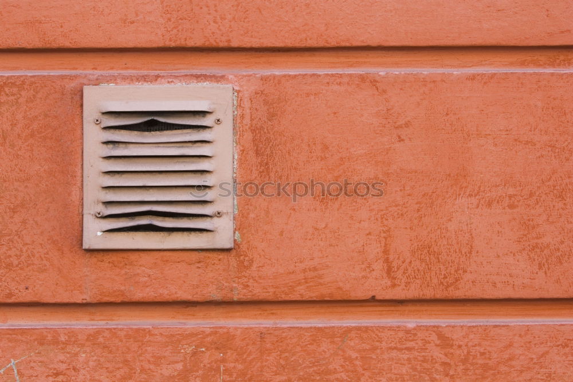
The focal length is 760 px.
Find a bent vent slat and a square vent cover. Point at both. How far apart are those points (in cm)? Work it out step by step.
Bent vent slat: pixel (157, 222), depth ≈ 102.7 cm
Square vent cover: pixel (158, 167), depth ≈ 103.1 cm
Offset in the image plane ≈ 7.4 cm
Depth offset = 103.1 - 102.7 = 0.4 cm
Distance = √(offset in the image plane² + depth offset²) = √(7.4² + 0.4²) = 7.4 cm
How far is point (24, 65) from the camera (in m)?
1.06
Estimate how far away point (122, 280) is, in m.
1.04
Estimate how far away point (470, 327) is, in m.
1.05
